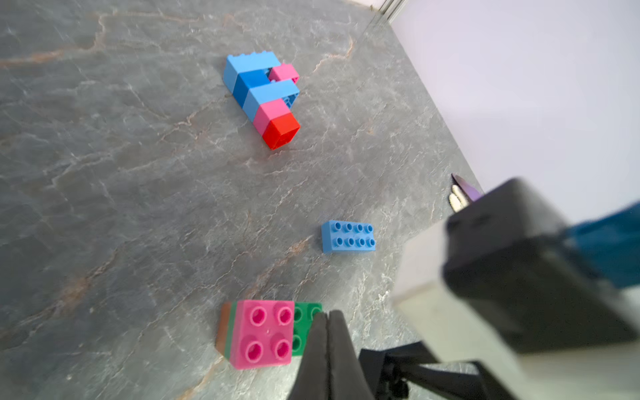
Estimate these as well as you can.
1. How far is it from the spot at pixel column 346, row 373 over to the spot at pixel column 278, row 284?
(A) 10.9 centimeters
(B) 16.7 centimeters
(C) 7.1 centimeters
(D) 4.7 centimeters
(B) 16.7 centimeters
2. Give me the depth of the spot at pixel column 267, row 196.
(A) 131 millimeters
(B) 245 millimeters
(B) 245 millimeters
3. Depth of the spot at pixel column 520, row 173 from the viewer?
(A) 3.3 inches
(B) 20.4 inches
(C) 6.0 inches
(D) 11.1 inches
(B) 20.4 inches
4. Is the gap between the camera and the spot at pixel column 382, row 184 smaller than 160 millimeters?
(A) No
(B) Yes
(A) No
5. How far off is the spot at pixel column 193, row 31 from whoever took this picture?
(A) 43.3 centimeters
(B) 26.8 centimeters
(B) 26.8 centimeters
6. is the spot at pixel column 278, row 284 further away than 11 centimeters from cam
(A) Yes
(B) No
(A) Yes
